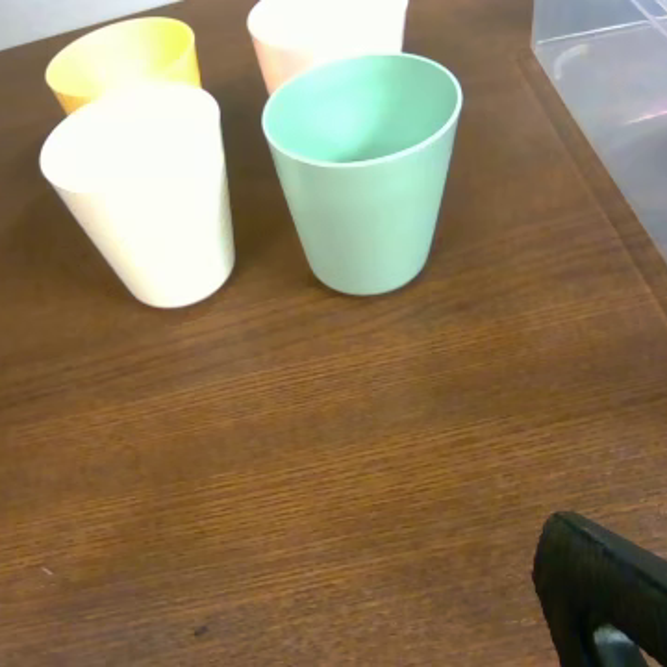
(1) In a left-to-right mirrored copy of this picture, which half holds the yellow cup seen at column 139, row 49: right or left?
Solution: right
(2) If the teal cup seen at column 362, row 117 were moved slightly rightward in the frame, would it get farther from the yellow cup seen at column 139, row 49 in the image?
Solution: yes
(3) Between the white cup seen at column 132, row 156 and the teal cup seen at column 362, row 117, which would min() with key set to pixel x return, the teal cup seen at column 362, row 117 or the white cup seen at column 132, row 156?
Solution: the white cup
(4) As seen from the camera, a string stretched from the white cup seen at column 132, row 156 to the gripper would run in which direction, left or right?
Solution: right
